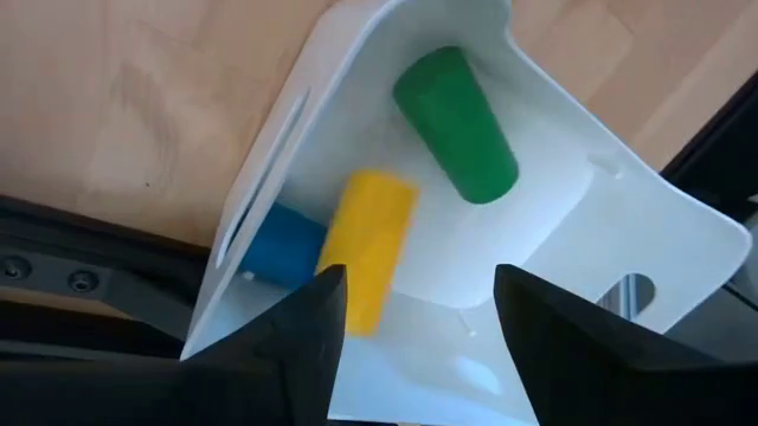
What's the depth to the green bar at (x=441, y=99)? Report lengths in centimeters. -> 15.0 cm
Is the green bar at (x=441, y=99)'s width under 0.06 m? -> yes
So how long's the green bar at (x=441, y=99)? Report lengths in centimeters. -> 6.9 cm
